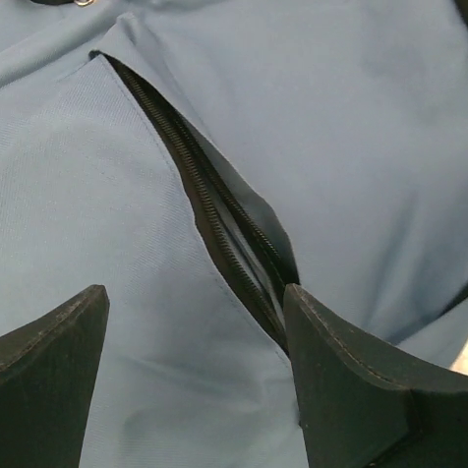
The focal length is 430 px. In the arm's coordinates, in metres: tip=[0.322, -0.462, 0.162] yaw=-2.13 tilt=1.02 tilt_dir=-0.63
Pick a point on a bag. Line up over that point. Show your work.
Bag: at (189, 152)
Going straight down, the gripper lands at: (188, 296)
Offset right in the image ≈ 0.000 m
Offset up in the image ≈ 0.064 m
Image right, in the arm's axes = (cos(yaw), sin(yaw)) = (cos(-2.13), sin(-2.13)) = (-0.531, -0.848)
Image up, in the arm's axes = (-sin(yaw), cos(yaw)) = (0.848, -0.531)
Move = offset right × image right + offset up × image up = 0.000 × (-0.531, -0.848) + 0.064 × (0.848, -0.531) = (0.054, -0.034) m
Target = tip + move = (0.322, -0.462) + (0.054, -0.034) = (0.376, -0.496) m
Length of the move = √(0.054² + (-0.034)²) = 0.064 m
Already lined up (within 0.02 m)? 0.064 ≥ 0.02, so no
